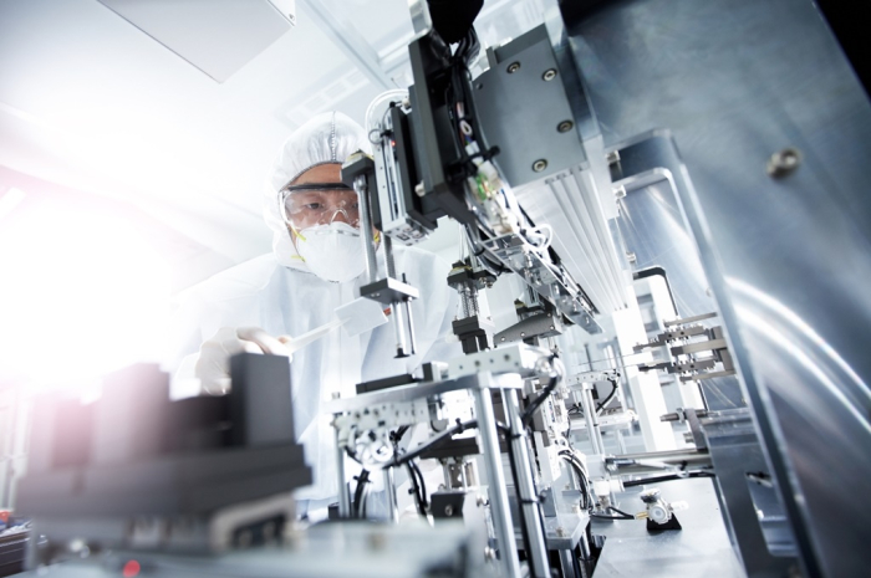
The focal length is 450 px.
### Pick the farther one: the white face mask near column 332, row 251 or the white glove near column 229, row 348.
white face mask

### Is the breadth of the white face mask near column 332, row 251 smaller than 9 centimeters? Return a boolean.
False

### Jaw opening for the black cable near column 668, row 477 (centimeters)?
0.7

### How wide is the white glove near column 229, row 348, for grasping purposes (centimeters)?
8.6

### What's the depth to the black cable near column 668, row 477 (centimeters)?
58.0

